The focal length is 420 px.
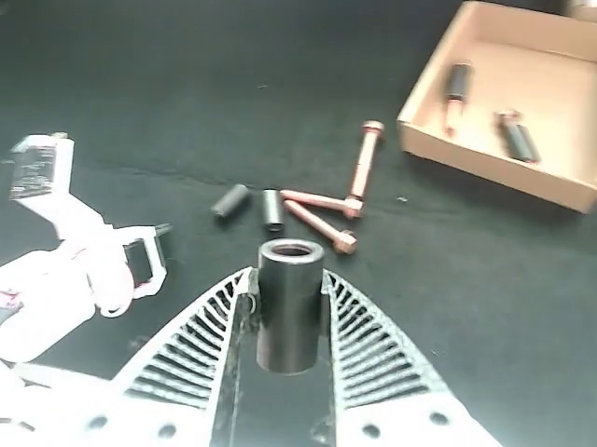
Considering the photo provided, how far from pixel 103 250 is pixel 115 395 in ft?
0.703

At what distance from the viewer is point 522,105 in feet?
1.242

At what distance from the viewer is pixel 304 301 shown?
0.415ft

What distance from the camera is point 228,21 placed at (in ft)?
1.735

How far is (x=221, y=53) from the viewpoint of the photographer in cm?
50.5

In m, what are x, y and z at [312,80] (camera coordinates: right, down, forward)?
(0.006, -0.154, 0.452)

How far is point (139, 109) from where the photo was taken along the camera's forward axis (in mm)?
492

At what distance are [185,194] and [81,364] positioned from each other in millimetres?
177

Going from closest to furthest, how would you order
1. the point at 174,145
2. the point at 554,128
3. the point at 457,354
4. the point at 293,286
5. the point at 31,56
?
the point at 293,286 → the point at 457,354 → the point at 554,128 → the point at 174,145 → the point at 31,56

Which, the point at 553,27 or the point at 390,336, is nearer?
the point at 390,336

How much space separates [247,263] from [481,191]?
209 millimetres

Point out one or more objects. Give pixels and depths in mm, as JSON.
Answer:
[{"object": "upright sleeve", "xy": [290, 304], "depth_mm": 126}]

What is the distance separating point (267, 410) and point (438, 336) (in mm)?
138

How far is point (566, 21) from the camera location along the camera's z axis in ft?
1.194

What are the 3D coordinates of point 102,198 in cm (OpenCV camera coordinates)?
(-21.6, -2.6, 44.3)

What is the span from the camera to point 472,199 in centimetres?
35.2

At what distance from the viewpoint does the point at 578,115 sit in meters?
0.362
